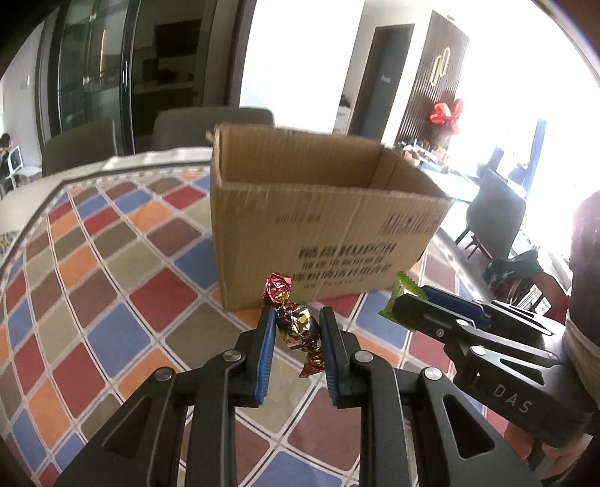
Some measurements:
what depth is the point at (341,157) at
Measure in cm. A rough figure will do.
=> About 28cm.
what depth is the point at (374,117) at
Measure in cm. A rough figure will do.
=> About 272cm.
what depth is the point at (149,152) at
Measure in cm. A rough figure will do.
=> About 50cm.
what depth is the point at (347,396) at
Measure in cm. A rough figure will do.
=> About 6cm.
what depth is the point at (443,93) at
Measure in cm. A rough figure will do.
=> About 170cm.
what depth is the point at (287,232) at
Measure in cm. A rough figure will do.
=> About 17cm.
